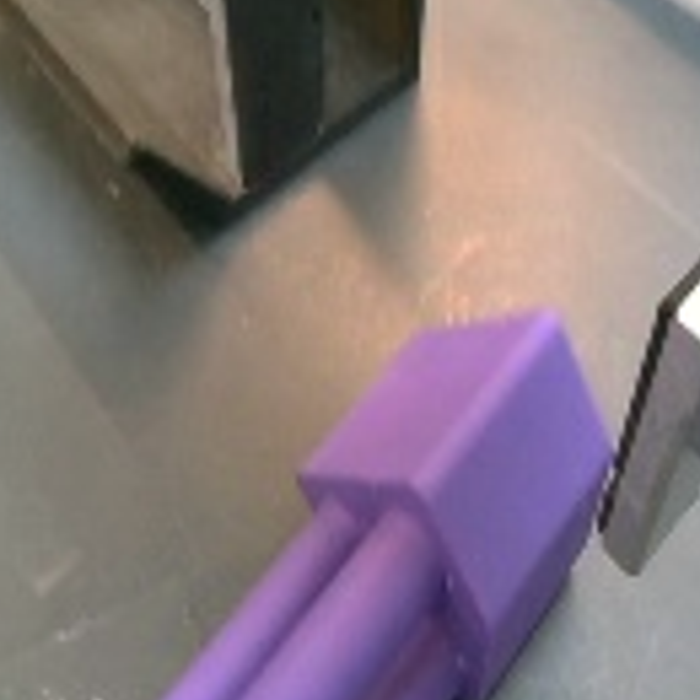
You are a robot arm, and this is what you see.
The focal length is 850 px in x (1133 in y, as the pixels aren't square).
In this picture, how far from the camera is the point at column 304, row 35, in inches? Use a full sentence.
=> The estimated depth of the point at column 304, row 35 from the camera is 6.3in.
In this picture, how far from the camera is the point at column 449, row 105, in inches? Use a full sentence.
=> The estimated depth of the point at column 449, row 105 from the camera is 11.1in.
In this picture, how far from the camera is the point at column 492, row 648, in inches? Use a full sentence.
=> The estimated depth of the point at column 492, row 648 from the camera is 6.2in.
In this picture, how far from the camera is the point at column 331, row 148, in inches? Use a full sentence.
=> The estimated depth of the point at column 331, row 148 from the camera is 10.7in.
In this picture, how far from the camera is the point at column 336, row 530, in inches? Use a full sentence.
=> The estimated depth of the point at column 336, row 530 from the camera is 6.8in.
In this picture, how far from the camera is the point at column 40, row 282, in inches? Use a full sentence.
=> The estimated depth of the point at column 40, row 282 from the camera is 9.7in.
